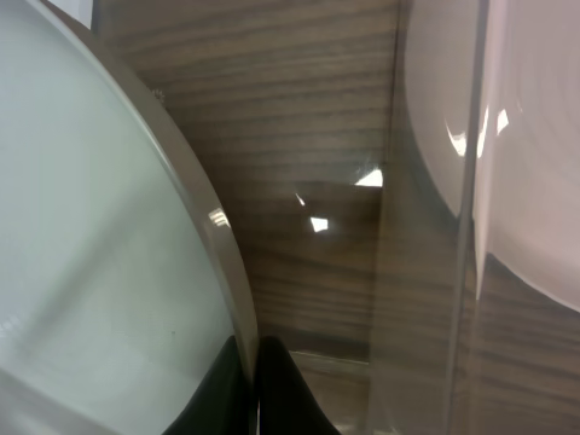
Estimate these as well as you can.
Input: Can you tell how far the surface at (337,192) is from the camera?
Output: 7 inches
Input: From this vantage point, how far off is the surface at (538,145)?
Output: 6 inches
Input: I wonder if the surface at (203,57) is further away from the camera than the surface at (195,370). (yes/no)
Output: Yes
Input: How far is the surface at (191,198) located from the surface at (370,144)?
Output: 4 inches
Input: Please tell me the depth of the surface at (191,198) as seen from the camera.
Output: 4 inches
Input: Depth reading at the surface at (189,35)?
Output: 7 inches
